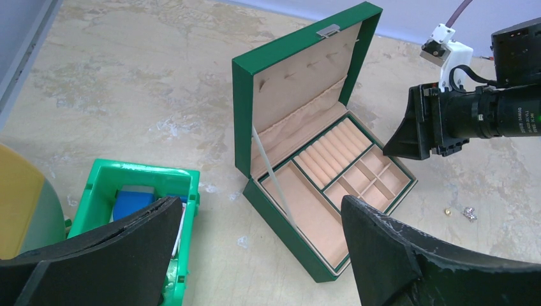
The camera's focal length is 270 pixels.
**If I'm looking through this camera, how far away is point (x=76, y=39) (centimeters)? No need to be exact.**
47 cm

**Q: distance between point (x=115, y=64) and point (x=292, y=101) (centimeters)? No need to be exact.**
33 cm

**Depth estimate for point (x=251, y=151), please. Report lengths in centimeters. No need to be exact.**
33 cm

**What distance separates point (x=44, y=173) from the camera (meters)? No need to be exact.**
0.36 m

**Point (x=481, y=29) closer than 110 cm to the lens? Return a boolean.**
true

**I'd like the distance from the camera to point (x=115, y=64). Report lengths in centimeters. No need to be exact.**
47 cm

